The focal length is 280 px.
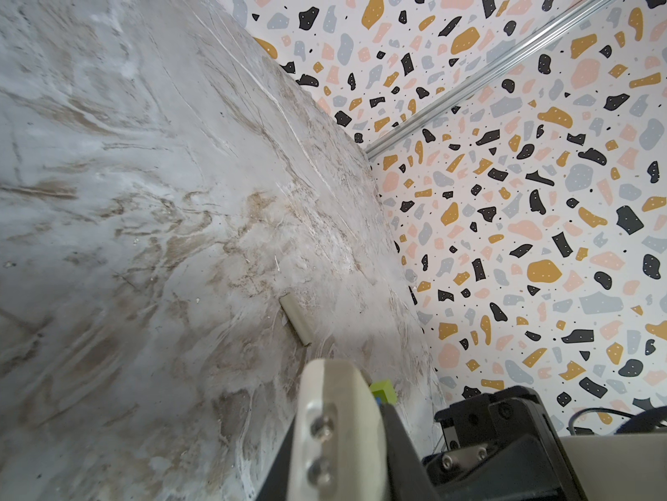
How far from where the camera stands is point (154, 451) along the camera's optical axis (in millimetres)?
170

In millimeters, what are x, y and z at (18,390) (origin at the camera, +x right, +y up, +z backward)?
(-153, -63, -138)

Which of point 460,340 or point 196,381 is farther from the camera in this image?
point 460,340

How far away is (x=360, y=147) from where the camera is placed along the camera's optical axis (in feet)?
2.913

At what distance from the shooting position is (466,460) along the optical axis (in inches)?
5.51

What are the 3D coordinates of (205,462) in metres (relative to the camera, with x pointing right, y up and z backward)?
(-0.088, -0.137, -0.190)

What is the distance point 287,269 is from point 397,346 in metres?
0.298

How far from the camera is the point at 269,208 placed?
0.358 meters

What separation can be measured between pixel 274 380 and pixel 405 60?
0.701 metres

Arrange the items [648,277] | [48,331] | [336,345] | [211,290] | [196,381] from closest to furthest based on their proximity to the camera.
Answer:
[48,331] < [196,381] < [211,290] < [336,345] < [648,277]

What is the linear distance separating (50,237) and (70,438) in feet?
0.346

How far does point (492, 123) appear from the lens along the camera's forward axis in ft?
2.443

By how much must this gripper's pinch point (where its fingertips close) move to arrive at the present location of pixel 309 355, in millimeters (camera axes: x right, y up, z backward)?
(-29, -58, -225)

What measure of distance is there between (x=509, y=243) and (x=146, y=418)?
0.769m

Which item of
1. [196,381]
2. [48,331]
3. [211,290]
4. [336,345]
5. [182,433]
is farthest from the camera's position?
[336,345]

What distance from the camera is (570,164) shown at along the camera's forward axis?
651 mm

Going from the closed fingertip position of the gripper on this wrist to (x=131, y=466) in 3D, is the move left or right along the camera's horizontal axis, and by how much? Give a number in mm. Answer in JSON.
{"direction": "left", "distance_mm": 118}

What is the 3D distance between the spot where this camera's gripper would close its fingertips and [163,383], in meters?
0.155

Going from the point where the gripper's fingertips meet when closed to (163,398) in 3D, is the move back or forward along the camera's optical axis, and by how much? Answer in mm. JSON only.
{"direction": "forward", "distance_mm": 94}

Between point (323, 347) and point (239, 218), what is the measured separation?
17.3 centimetres

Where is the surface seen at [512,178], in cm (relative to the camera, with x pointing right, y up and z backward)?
(45.6, 16.8, -70.7)

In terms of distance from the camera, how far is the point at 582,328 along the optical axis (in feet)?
1.964

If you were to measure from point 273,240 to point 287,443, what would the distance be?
28.0 cm

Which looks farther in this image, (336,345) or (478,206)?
(478,206)

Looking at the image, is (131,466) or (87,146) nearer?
(131,466)

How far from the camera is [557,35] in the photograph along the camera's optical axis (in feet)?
2.223

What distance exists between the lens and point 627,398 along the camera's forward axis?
545 millimetres
